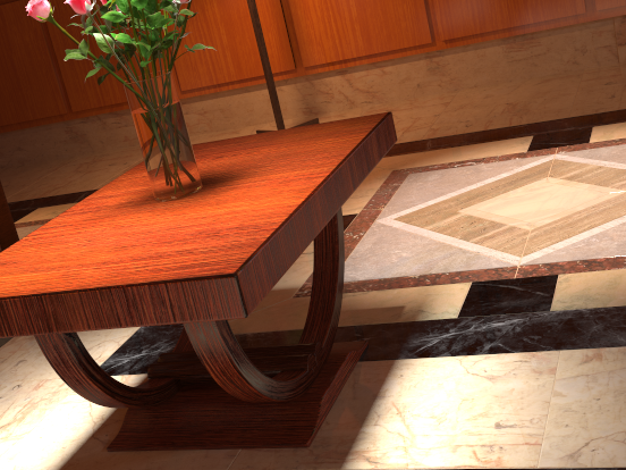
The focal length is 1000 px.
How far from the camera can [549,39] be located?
213 inches

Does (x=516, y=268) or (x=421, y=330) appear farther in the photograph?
(x=516, y=268)

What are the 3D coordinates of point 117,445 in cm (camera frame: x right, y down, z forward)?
(-47, 50, 237)

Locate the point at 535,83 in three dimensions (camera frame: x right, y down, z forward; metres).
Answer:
(1.15, -0.79, 5.34)

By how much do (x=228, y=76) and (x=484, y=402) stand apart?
406 cm

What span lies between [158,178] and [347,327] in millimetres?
755

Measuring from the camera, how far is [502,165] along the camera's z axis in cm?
400

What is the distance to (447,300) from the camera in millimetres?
2820

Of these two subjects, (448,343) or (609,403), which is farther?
(448,343)

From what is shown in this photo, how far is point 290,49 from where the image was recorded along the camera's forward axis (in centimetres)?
579

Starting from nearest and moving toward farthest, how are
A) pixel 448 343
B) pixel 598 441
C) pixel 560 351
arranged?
pixel 598 441, pixel 560 351, pixel 448 343

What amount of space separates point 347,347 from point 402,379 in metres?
0.25

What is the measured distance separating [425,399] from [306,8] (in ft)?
12.4

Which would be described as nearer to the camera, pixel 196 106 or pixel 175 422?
pixel 175 422

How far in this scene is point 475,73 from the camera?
5.59m

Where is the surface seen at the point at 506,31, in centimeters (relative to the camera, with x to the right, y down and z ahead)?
(102, -108, 543)

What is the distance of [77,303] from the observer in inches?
72.5

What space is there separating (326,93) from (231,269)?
423cm

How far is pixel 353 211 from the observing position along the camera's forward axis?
3.85 m

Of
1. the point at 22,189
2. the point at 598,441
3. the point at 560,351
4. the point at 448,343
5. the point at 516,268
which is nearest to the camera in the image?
the point at 598,441

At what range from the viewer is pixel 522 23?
537 centimetres

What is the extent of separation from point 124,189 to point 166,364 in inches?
18.5

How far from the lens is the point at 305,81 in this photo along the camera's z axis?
5889mm
